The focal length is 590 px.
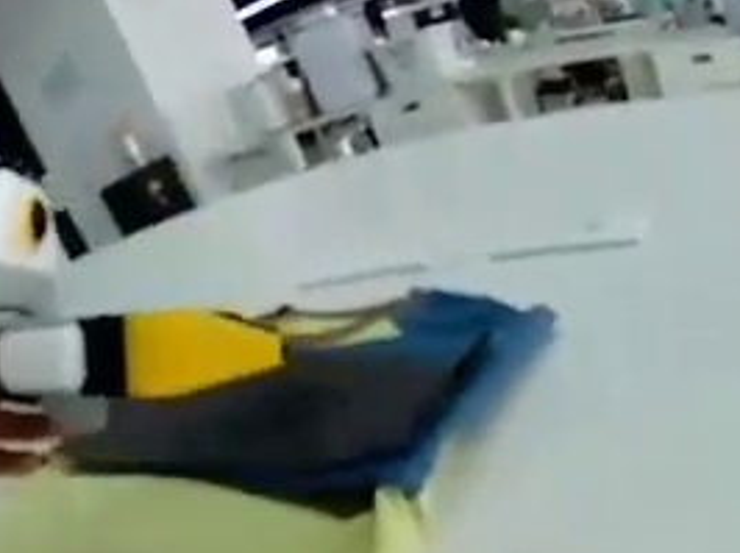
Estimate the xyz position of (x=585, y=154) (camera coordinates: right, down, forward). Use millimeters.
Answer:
(241, -149, 625)

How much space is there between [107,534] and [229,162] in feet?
9.457

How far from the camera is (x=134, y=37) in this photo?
265.6 centimetres

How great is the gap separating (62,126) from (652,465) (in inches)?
133.15

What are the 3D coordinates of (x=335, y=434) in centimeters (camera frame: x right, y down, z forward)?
(-1.6, 7.4, 26.4)

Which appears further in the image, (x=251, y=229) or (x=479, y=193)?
(x=251, y=229)

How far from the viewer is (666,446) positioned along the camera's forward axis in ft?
0.665

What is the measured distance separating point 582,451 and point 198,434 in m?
0.214

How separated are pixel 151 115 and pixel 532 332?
2.827 meters

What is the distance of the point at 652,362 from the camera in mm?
256

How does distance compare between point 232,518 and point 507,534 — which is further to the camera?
point 232,518

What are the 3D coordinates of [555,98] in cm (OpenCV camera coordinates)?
(152.7, -155.3, 459.3)

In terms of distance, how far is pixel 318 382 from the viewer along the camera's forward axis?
0.320 metres

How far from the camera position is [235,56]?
3.283m

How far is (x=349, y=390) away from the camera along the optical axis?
29.6cm

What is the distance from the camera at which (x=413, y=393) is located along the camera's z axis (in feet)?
0.872

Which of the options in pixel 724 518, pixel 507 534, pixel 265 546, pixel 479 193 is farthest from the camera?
pixel 479 193

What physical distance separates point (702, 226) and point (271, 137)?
8.104 ft

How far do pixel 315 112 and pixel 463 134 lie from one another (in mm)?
1816

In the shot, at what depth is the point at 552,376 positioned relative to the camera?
10.97 inches

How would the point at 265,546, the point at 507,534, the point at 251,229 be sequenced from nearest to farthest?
1. the point at 507,534
2. the point at 265,546
3. the point at 251,229

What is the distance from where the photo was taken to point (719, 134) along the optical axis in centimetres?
57.4

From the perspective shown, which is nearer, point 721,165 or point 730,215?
point 730,215
